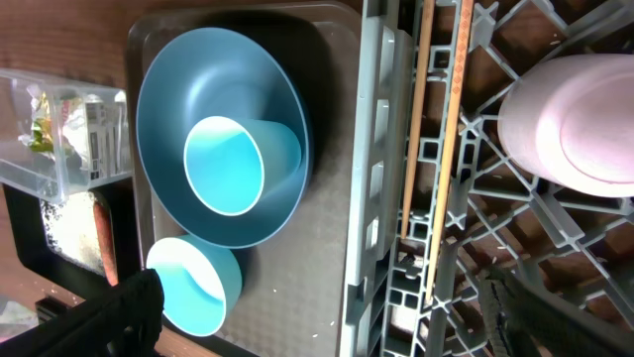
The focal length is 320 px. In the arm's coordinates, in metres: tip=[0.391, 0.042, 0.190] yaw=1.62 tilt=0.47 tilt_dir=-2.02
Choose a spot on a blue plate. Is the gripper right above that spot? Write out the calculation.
Blue plate: at (214, 75)
Spot straight below the gripper: (408, 178)
Gap right in the picture ≈ -0.198 m
Gap up in the picture ≈ 0.086 m
Picture right, in the arm's axes = (cos(yaw), sin(yaw)) = (cos(1.62), sin(1.62)) = (-0.049, 0.999)
Picture up, in the arm's axes = (-sin(yaw), cos(yaw)) = (-0.999, -0.049)
Move = gap right × picture right + gap up × picture up = -0.198 × (-0.049, 0.999) + 0.086 × (-0.999, -0.049) = (-0.076, -0.202) m
New position = tip + move = (0.391, 0.042) + (-0.076, -0.202) = (0.315, -0.160) m
Distance to move = √((-0.076)² + (-0.202)²) = 0.216 m
Lined up (within 0.02 m)? 0.216 ≥ 0.02, so no
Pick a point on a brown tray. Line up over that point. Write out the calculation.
Brown tray: at (284, 317)
Spot straight below the gripper: (408, 178)
Gap right in the picture ≈ -0.129 m
Gap up in the picture ≈ -0.181 m
Picture right, in the arm's axes = (cos(yaw), sin(yaw)) = (cos(1.62), sin(1.62)) = (-0.049, 0.999)
Picture up, in the arm's axes = (-sin(yaw), cos(yaw)) = (-0.999, -0.049)
Move = gap right × picture right + gap up × picture up = -0.129 × (-0.049, 0.999) + (-0.181) × (-0.999, -0.049) = (0.187, -0.120) m
New position = tip + move = (0.391, 0.042) + (0.187, -0.120) = (0.578, -0.078) m
Distance to move = √(0.187² + (-0.120)²) = 0.222 m
Lined up to begin with (within 0.02 m)? 0.222 ≥ 0.02, so no
